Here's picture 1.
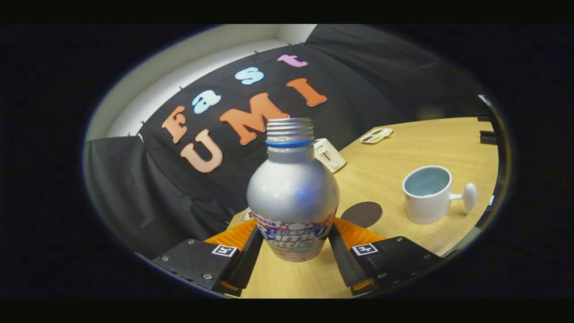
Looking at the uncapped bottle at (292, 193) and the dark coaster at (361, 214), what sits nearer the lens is the uncapped bottle.
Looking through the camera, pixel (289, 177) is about 7.7 cm away.
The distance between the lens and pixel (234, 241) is 8.8 cm.
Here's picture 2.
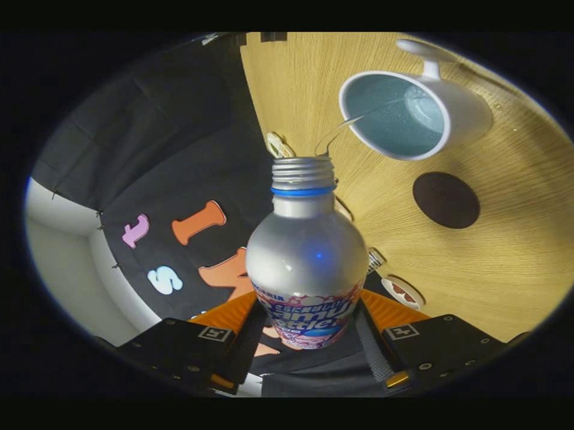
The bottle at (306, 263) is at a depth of 7.6 cm.
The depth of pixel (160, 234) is 62.6 cm.
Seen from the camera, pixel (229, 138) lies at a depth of 63.9 cm.
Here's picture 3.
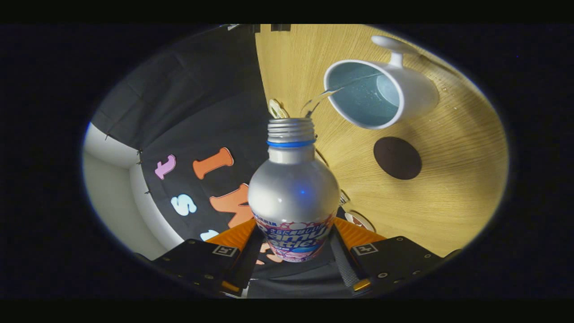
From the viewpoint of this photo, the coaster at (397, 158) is 15.4 cm away.
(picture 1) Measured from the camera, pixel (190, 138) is 67.4 cm away.
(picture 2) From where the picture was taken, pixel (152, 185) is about 61.6 cm away.
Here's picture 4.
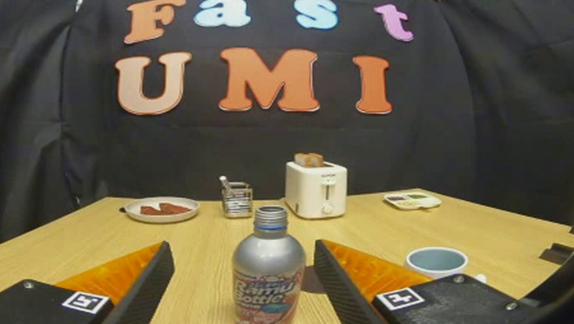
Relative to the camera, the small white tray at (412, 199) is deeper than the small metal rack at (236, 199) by 11.8 cm.
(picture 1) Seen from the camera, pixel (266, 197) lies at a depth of 7.8 cm.
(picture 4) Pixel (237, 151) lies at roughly 82.5 cm from the camera.
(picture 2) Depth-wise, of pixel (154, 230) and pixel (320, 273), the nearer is pixel (320, 273).
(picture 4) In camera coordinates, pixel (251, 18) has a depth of 79.6 cm.
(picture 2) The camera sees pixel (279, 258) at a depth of 7.9 cm.
